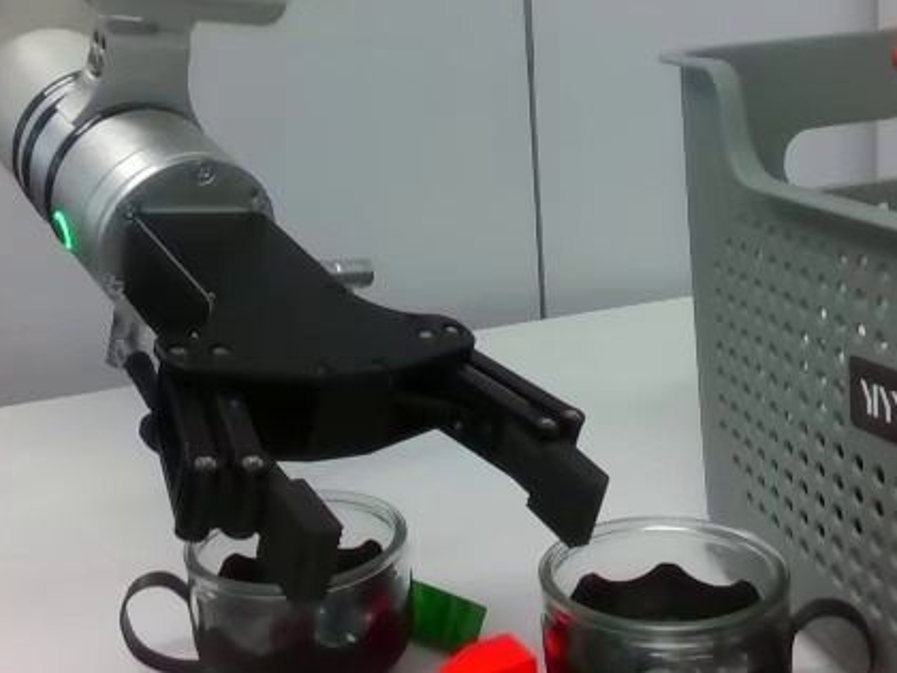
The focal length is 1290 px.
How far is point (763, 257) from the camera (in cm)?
42.2
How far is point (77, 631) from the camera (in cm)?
48.5
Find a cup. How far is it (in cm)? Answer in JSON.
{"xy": [714, 669], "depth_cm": 36.3}
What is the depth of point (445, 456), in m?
0.623
